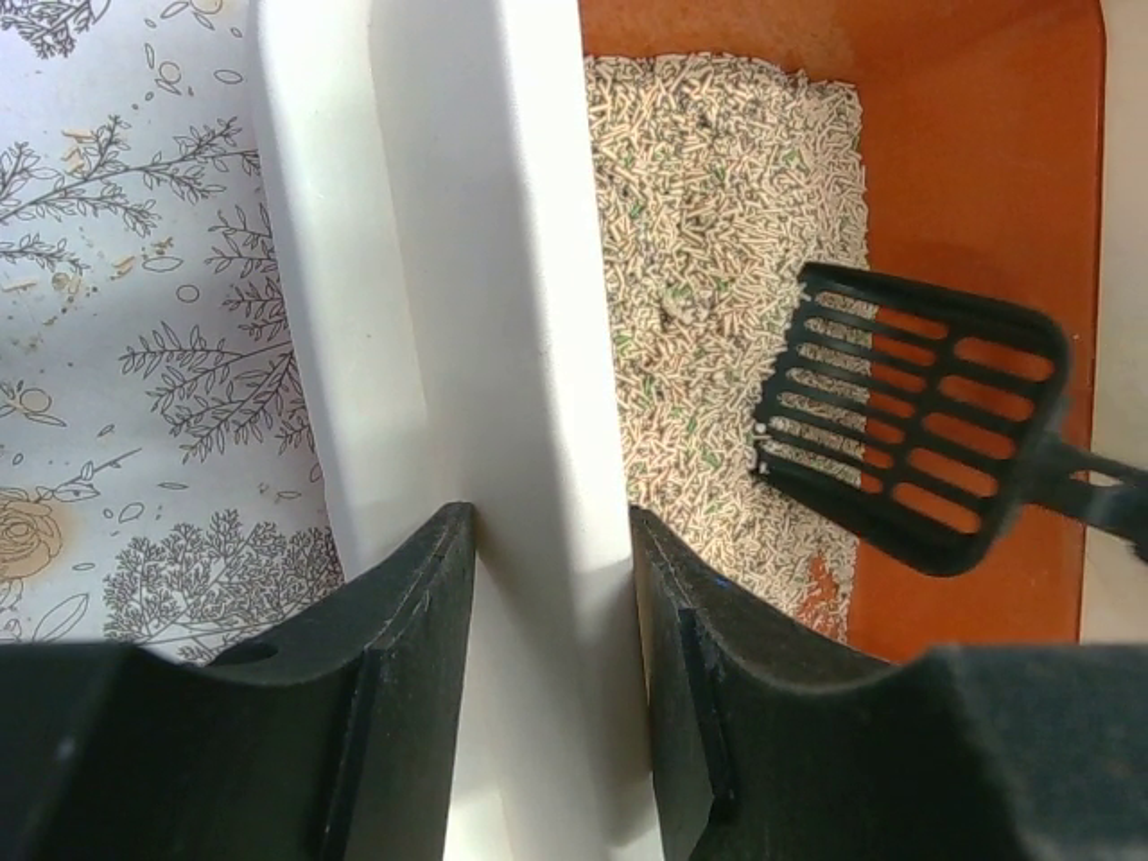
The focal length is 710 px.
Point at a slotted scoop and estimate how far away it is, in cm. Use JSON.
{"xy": [910, 411], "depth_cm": 28.0}
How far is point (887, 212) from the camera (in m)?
0.309
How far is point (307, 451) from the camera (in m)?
0.250
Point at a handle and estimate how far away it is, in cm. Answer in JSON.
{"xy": [1114, 510], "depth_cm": 21.1}
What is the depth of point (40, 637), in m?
0.224
